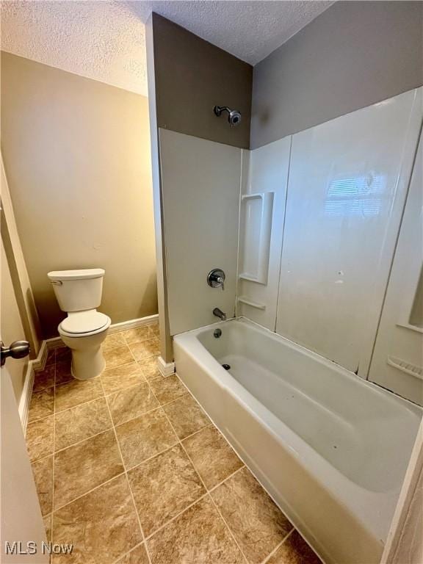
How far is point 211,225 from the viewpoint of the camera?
1659 mm

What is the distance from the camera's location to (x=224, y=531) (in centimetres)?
88

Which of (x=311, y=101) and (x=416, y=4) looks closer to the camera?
(x=416, y=4)

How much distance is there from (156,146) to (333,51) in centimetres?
109

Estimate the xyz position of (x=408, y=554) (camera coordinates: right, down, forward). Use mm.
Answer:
(379, 525, 417)

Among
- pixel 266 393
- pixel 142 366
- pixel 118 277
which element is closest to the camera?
pixel 266 393

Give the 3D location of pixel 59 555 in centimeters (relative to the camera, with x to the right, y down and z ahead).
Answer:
(-57, 102, 80)

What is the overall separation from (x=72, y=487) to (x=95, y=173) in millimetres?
2179

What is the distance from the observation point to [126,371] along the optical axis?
177 centimetres

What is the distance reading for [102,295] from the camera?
7.29 ft

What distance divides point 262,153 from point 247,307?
1.23 meters

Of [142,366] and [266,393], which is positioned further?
[142,366]

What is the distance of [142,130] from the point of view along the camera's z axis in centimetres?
207

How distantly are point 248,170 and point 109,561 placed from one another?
2.23 meters

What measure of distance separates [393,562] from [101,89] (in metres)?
2.92

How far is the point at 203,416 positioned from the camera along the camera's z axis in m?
1.38

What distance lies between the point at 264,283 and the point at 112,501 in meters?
1.50

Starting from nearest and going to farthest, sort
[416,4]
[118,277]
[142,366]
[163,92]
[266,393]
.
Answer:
[416,4] → [163,92] → [266,393] → [142,366] → [118,277]

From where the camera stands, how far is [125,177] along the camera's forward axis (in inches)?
82.1

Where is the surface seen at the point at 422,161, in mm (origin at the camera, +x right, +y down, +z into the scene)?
(912, -519, 937)

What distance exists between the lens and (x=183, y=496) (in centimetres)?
98

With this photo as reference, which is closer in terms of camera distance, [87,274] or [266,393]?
[266,393]

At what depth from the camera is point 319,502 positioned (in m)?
0.78
